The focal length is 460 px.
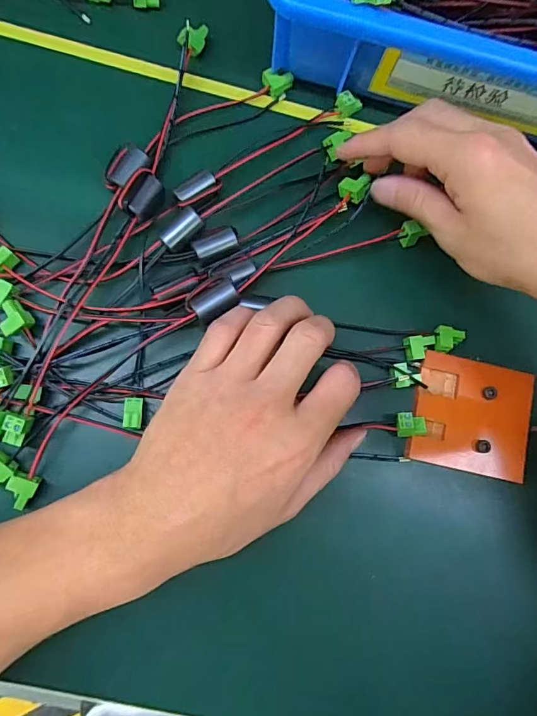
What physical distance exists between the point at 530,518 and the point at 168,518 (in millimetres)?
227

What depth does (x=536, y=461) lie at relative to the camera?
292 millimetres

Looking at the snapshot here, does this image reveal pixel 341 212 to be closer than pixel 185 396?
No

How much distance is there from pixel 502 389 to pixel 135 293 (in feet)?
0.807

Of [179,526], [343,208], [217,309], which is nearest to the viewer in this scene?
[179,526]

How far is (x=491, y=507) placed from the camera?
0.972 feet

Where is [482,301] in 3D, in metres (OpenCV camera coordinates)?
(0.146, -0.038, 0.315)

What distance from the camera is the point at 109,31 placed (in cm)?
32.3

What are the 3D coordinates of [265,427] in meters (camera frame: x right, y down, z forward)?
(-0.002, 0.034, 0.227)

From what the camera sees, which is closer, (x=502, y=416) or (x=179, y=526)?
(x=179, y=526)

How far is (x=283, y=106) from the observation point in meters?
0.328

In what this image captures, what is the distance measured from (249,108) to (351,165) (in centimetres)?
8.2

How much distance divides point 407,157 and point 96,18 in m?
0.244

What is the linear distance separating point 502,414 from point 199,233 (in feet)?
0.745

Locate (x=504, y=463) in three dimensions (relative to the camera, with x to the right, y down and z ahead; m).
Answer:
(0.150, 0.067, 0.294)

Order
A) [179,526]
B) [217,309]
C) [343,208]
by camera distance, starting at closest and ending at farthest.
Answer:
[179,526] < [217,309] < [343,208]

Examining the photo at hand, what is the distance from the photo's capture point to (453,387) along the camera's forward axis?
303 millimetres

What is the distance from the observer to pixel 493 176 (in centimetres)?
22.8

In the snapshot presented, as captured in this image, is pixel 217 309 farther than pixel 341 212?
No

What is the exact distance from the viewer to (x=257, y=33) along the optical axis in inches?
12.90

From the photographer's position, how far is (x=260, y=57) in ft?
1.081

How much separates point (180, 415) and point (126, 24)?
28.4 cm

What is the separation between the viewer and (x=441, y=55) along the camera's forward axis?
28.2 cm
